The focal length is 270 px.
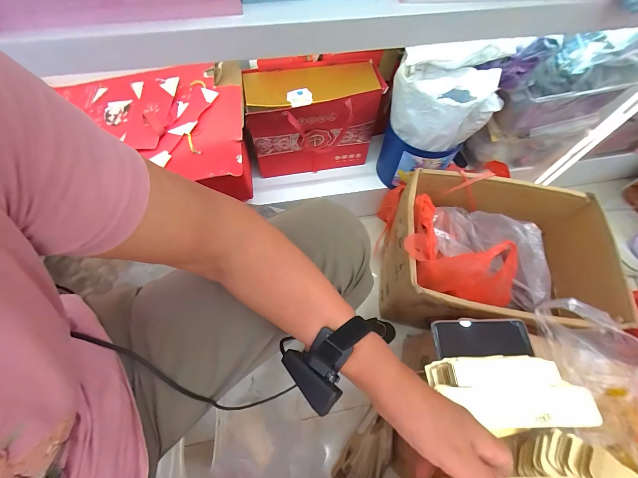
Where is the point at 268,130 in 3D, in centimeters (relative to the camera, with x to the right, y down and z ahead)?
(-12.1, -26.0, 65.6)

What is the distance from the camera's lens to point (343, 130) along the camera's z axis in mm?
698

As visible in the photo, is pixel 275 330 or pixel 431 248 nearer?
pixel 275 330

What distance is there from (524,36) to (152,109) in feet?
2.366

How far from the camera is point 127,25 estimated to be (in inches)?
15.34

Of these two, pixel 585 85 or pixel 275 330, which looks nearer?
pixel 275 330

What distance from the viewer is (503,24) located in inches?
18.07

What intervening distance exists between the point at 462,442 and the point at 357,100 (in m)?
0.626

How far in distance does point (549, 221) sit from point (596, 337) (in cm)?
39.9

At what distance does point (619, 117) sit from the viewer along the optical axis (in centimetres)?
71.1

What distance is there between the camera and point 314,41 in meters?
0.429

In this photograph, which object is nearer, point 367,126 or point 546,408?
point 546,408

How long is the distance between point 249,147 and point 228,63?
18.3 cm

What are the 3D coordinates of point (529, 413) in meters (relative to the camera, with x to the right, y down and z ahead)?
(0.269, 0.224, 0.351)

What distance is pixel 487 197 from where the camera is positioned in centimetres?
70.4

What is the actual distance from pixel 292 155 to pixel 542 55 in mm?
577

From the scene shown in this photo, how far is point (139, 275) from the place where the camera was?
567 millimetres

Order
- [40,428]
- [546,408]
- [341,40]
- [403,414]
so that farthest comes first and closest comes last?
[341,40] > [546,408] > [403,414] > [40,428]

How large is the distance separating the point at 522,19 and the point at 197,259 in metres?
0.628

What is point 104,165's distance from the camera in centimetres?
17.3

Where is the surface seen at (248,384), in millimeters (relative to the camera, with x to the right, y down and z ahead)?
(-182, 378, 711)

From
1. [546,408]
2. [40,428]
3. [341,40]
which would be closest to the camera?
[40,428]

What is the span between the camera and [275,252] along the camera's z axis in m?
0.291
